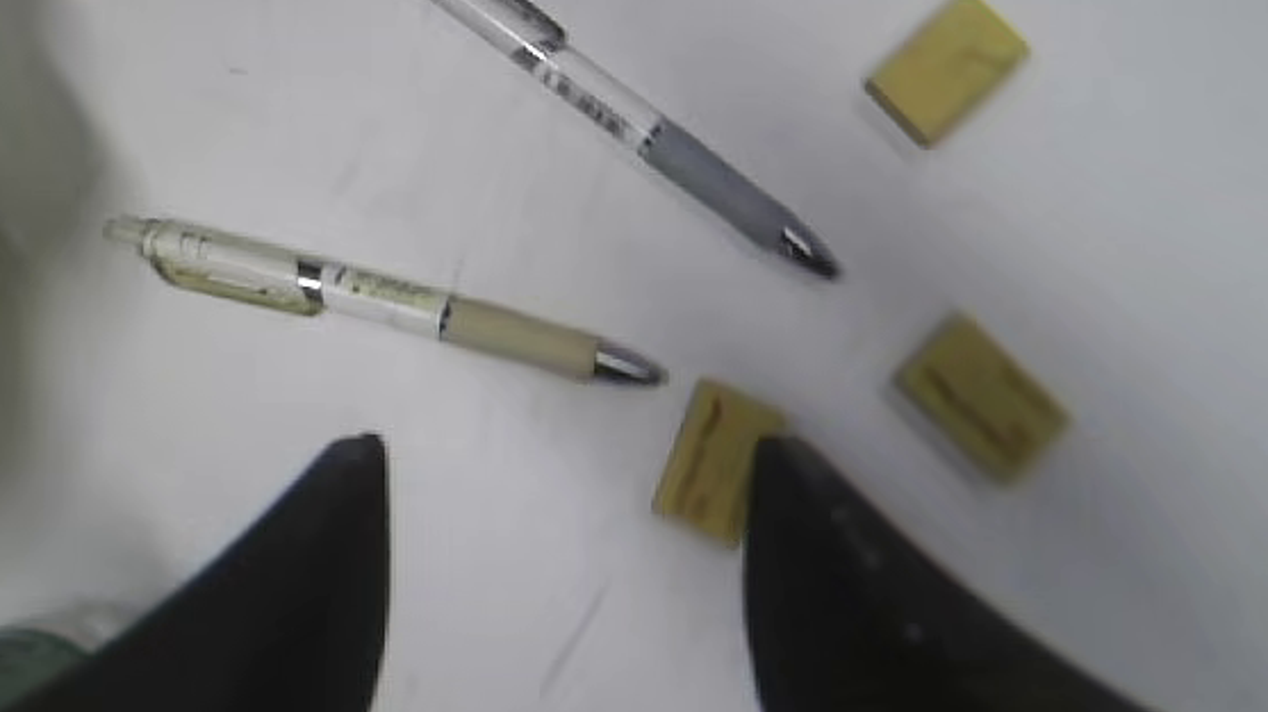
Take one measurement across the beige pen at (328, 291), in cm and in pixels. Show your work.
Real size ≈ 14.7 cm
Endpoints: (110, 237), (665, 375)
Size in the image = sqrt((665 - 110)^2 + (375 - 237)^2) = 572 px
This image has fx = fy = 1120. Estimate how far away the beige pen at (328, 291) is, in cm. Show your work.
Depth = focal length * real size / size in the image = 1120 * 14.7 / 572 = 28.8 cm
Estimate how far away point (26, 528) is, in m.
0.286
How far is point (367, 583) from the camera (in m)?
0.109
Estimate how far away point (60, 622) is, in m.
0.282
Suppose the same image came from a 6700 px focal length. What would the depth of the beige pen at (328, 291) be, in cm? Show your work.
Depth = focal length * real size / size in the image = 6700 * 14.7 / 572 = 172.2 cm
